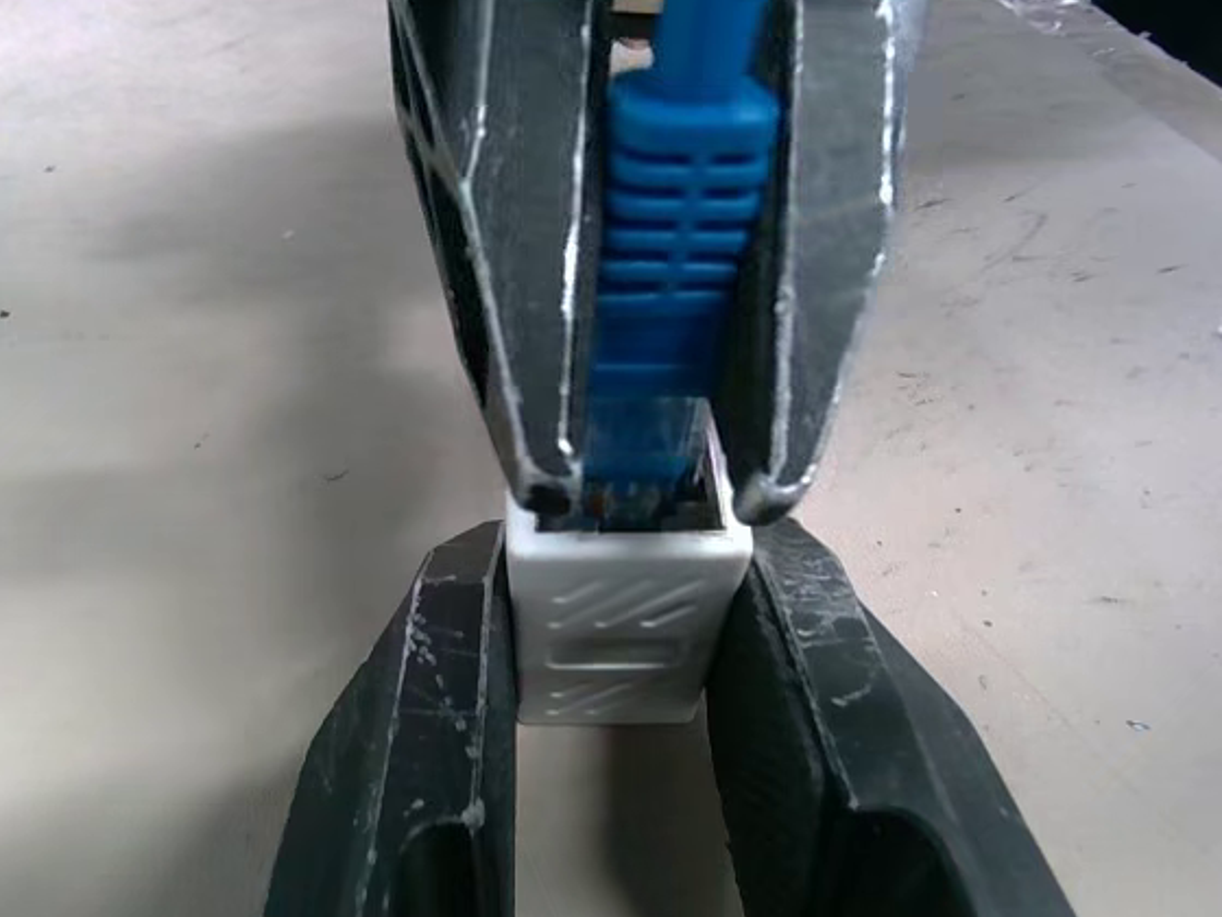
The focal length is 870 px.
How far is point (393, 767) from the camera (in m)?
0.062
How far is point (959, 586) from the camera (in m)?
0.098
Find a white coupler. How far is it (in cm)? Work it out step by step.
Pixel: (620, 621)
Edge pixels: (512, 598), (740, 579)
Span in pixels = √((740 - 512)² + (598 - 579)²) = 229 px
Real span ≈ 2.1 cm
Depth = focal length × real span / span in pixels = 870 × 2.1 / 229 = 8.0 cm
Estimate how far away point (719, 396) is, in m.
0.067
